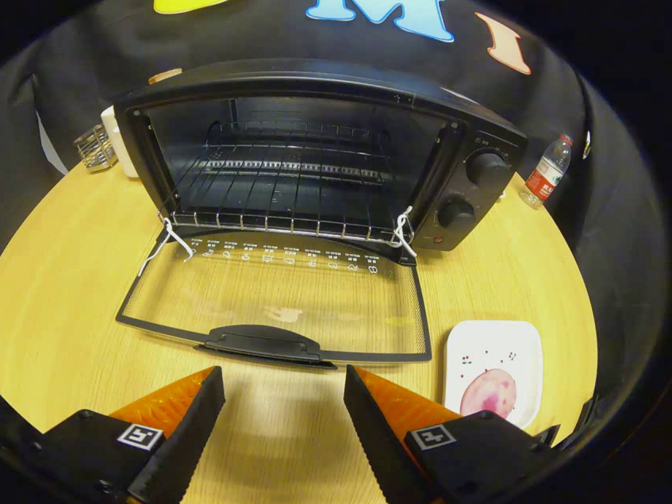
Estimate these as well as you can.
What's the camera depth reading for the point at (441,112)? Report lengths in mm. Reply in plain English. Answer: The picture puts the point at (441,112) at a depth of 142mm.
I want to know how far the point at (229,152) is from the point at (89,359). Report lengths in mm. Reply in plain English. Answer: The point at (229,152) and the point at (89,359) sit about 346mm from each other.
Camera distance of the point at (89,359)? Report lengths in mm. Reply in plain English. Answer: The camera's distance to the point at (89,359) comes out to 139mm.
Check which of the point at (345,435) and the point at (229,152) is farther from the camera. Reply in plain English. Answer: Between the point at (229,152) and the point at (345,435), the one that lies farther from the camera is the point at (229,152).
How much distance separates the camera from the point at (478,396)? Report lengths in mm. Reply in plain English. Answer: The point at (478,396) appears at a camera distance of 179mm.
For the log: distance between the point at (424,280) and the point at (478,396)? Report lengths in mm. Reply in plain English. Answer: In the real scene, the point at (424,280) and the point at (478,396) are separated by 159mm, point to point.
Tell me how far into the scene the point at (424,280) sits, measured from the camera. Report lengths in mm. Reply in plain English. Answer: In camera coordinates, the point at (424,280) has a depth of 275mm.
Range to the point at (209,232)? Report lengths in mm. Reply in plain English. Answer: In this image, the depth of the point at (209,232) is roughly 232mm.
